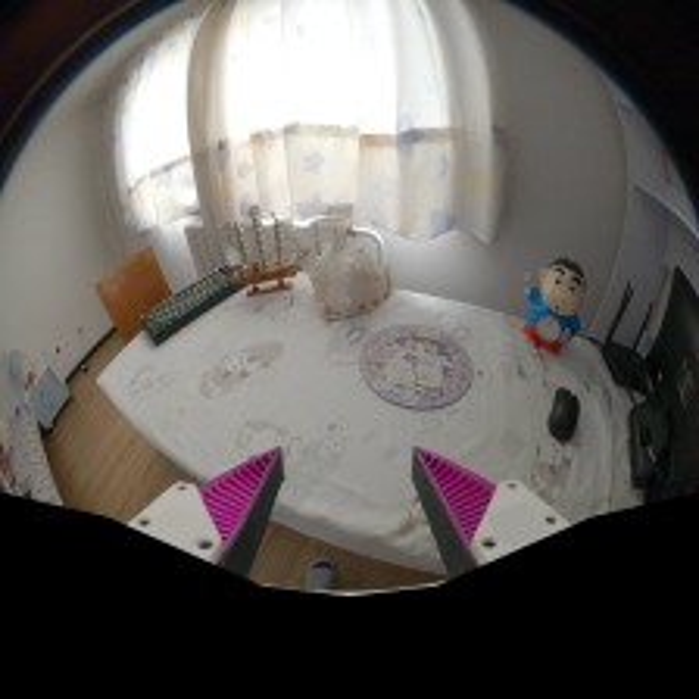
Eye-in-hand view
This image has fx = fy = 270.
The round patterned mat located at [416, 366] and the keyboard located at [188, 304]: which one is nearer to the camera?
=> round patterned mat
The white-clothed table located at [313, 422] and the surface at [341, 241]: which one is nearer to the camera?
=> white-clothed table located at [313, 422]
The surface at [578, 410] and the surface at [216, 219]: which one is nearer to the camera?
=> surface at [578, 410]
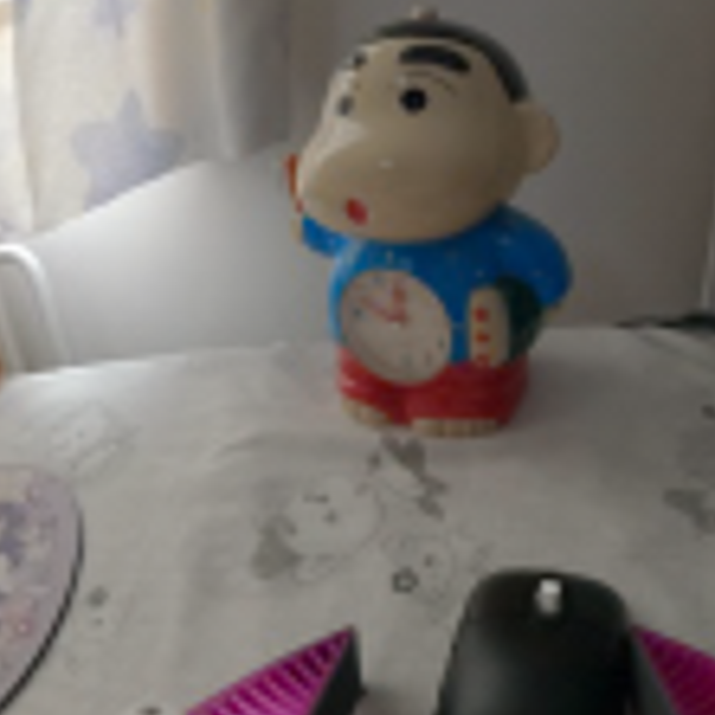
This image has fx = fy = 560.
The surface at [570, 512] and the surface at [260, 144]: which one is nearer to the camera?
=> surface at [570, 512]
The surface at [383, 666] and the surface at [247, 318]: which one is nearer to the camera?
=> surface at [383, 666]
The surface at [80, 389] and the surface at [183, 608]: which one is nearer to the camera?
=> surface at [183, 608]
